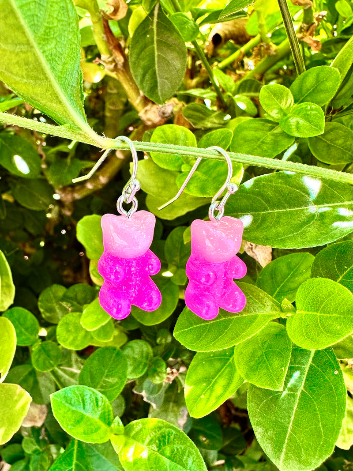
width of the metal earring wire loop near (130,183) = 13 mm
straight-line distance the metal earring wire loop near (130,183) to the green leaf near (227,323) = 34 mm
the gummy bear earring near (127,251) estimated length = 35 mm
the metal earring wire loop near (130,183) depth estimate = 127 mm
